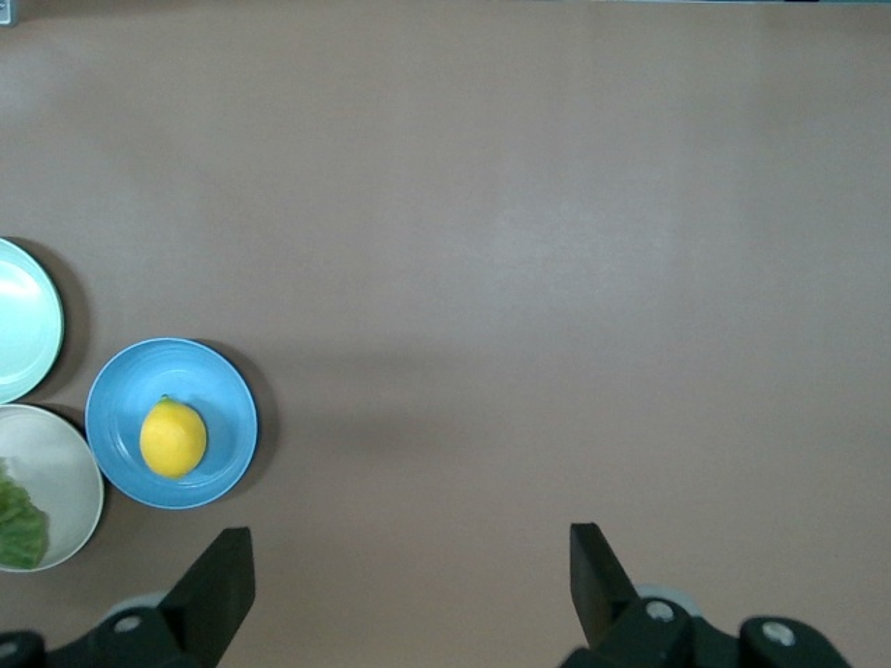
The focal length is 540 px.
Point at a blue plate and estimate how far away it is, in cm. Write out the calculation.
Position in the image: (224, 397)
Edges: (85, 423), (258, 423)
Span in the image = 258 - 85 = 173 px
Real span ≈ 19.9 cm
Distance from the camera = focal length * real span / span in the image = 540 * 19.9 / 173 = 62.1 cm
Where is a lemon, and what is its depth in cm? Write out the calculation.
Position in the image: (174, 437)
Edges: (159, 473), (187, 405)
Span in the image = sqrt((187 - 159)^2 + (473 - 405)^2) = 74 px
Real span ≈ 7.8 cm
Distance from the camera = focal length * real span / span in the image = 540 * 7.8 / 74 = 56.9 cm
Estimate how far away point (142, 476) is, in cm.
62.8
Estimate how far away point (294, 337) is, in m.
0.625
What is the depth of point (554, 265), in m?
0.610
